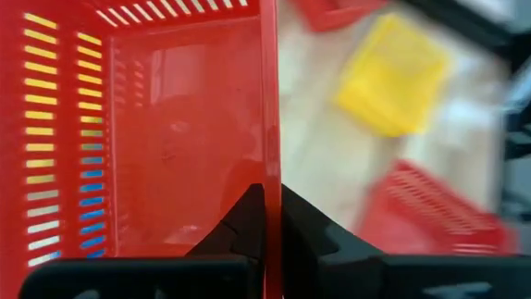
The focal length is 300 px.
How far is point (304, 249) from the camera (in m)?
0.065
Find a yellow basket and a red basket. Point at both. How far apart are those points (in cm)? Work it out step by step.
Yellow basket: at (394, 74), depth ≈ 45.9 cm
Red basket: at (130, 57), depth ≈ 17.5 cm
Gap across the image ≈ 31.0 cm
Depth gap = 45.9 - 17.5 = 28.4 cm
Total distance = √(gap across the image² + depth gap²) = √(31.0² + 28.4²) = 42.0 cm
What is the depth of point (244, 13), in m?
0.163
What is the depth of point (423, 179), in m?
0.346
